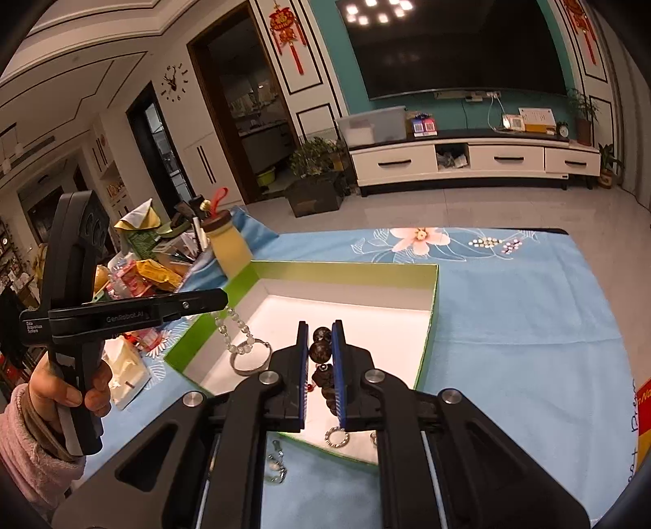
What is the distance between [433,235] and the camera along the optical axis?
1.363 ft

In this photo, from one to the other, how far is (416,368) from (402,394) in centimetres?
19.1

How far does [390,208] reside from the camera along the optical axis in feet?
5.23

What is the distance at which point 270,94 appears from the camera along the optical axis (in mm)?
3284

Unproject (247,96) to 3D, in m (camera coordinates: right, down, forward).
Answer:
(-1.234, -2.797, 3.346)

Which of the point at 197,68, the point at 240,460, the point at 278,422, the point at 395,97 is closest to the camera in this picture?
the point at 240,460

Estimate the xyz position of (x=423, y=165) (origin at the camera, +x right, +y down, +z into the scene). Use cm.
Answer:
(69.2, -67.7, 151.7)

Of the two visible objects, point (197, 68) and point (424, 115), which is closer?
point (424, 115)

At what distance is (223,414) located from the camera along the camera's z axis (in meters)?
0.07

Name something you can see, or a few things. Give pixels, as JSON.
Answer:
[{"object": "clear bead bracelet", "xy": [235, 334]}]

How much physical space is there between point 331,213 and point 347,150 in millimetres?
534

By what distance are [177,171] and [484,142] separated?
4006mm

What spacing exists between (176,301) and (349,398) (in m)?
0.15

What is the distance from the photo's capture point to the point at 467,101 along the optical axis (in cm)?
133.5

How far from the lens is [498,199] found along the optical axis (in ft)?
4.25

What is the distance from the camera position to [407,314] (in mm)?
295

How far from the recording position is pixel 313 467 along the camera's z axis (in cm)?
17.6

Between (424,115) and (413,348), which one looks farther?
(424,115)
